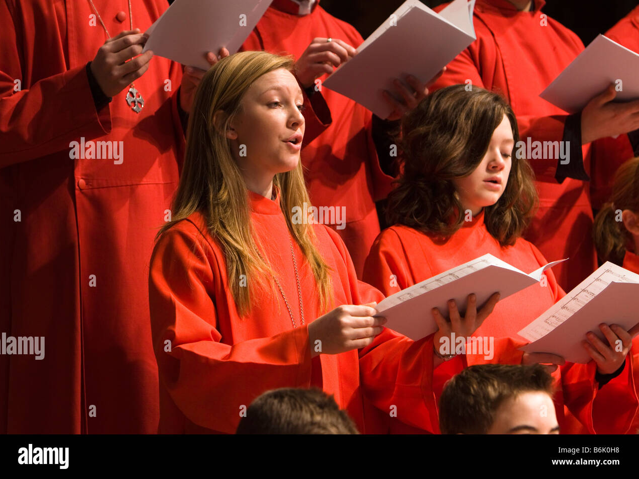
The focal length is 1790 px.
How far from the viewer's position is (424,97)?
217 inches

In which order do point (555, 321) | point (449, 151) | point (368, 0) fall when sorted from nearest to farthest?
1. point (555, 321)
2. point (449, 151)
3. point (368, 0)

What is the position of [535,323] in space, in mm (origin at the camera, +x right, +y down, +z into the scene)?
(530, 207, 4395)

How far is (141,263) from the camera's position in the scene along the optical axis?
5168 millimetres

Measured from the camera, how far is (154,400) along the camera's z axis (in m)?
5.07

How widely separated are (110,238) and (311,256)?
0.83m

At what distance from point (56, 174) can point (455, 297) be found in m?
1.54

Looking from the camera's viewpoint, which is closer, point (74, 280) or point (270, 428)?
point (270, 428)

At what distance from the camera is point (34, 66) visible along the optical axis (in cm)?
525

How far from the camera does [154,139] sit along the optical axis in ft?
17.6

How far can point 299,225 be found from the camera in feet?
15.3

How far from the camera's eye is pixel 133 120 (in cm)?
532

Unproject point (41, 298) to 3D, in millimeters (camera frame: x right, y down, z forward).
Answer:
(-778, 165, 5000)

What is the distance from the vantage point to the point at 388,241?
5078 mm

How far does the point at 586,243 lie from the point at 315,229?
171 cm

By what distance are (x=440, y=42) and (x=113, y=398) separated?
1.42 metres

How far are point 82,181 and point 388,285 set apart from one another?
3.05ft

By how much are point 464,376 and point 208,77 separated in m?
1.31

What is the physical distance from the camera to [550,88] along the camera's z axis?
5633 mm

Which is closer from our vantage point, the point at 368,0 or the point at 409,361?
the point at 409,361

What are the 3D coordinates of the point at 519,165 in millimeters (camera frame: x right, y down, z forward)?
(616, -229, 5504)

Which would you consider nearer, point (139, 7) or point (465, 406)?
point (465, 406)

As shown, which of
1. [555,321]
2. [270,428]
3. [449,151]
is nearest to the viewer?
[270,428]
